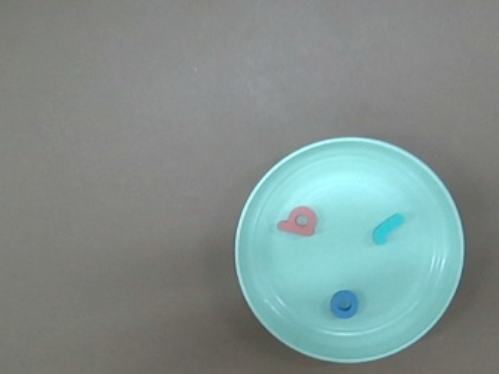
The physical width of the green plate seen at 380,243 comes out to 7.7 inches.
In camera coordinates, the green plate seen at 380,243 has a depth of 20.4 inches.
